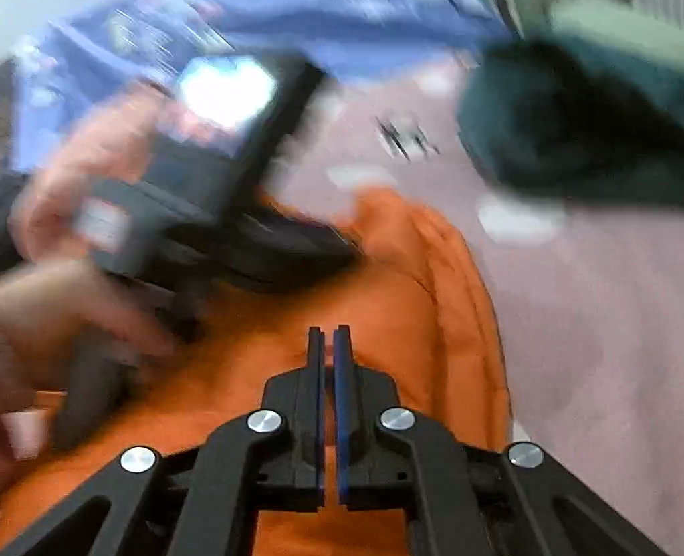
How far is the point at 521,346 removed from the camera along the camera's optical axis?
0.645 ft

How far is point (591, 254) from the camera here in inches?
8.95

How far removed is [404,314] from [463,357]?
0.109 ft

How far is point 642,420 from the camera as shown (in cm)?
14.5

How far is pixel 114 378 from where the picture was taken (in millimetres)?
161

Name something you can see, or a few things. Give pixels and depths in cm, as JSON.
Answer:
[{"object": "bright screen", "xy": [227, 98], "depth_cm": 16.3}]

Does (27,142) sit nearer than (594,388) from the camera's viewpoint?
No

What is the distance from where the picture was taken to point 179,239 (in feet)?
0.461

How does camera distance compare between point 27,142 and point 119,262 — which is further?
point 27,142

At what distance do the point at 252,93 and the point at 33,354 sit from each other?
0.151 meters

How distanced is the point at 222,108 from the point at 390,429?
146 mm

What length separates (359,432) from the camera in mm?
81

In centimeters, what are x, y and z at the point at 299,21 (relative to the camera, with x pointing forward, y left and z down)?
(88.8, 10.6, -64.3)

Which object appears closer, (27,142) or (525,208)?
(525,208)

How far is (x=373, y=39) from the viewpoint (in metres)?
0.903

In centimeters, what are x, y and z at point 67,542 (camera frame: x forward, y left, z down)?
(4.8, 4.6, 4.7)

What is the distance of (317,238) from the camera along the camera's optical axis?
179 mm

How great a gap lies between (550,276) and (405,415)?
18.1 cm
